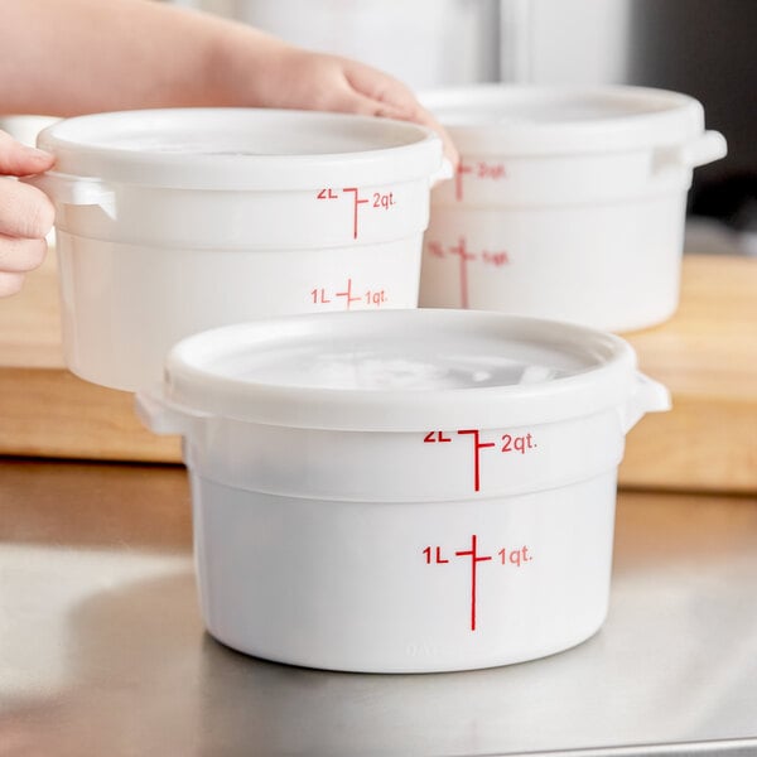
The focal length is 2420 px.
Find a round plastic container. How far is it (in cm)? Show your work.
Location: (401, 483)
Edge pixels: (193, 483), (613, 483)
Apparent span = 613 - 193 = 420 px
Physical span ≈ 17.3 cm
Depth = focal length × physical span / apparent span = 2420 × 17.3 / 420 = 99.7 cm
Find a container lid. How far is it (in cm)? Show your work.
Location: (399, 370)
Edge pixels: (168, 374), (633, 370)
Apparent span = √((633 - 168)² + (374 - 370)²) = 465 px
Physical span ≈ 19.9 cm
Depth = focal length × physical span / apparent span = 2420 × 19.9 / 465 = 103.6 cm
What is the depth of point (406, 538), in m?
0.977
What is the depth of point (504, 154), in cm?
141.7
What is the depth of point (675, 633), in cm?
105.9
